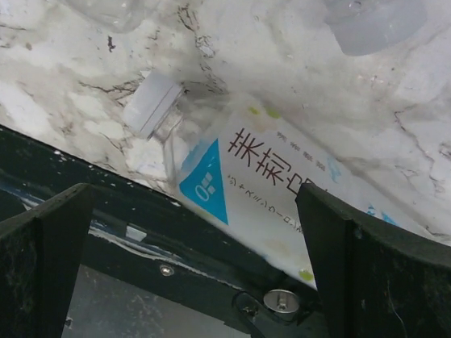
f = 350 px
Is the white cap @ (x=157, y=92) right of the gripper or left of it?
left
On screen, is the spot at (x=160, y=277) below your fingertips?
Yes
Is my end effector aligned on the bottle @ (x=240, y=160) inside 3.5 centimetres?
Yes
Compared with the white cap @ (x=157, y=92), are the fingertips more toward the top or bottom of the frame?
Bottom
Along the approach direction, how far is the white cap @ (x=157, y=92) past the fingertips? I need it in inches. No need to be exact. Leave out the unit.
3
